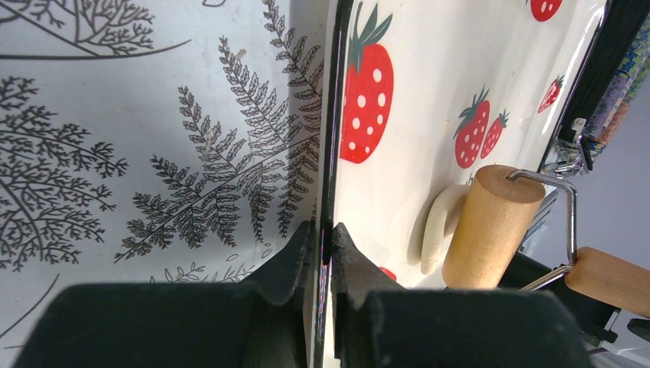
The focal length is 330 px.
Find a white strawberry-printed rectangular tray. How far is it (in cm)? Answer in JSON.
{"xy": [459, 73], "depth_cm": 18.2}
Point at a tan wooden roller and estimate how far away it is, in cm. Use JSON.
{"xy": [603, 277], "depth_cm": 19.0}
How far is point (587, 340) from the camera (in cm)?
38.6
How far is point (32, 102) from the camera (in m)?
0.070
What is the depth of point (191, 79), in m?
0.091
